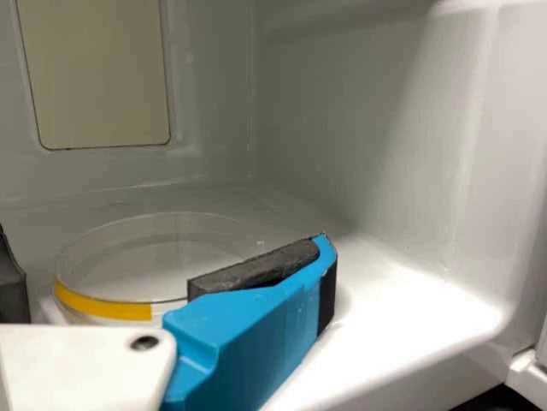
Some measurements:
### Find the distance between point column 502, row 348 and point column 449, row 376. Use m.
around 0.032 metres

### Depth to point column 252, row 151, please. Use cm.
around 38.1 centimetres

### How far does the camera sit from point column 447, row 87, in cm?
around 17.8 centimetres

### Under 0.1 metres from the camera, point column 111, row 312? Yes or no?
no

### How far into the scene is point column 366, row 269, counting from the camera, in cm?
around 21.2 centimetres

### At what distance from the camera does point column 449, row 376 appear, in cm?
around 15.7 centimetres

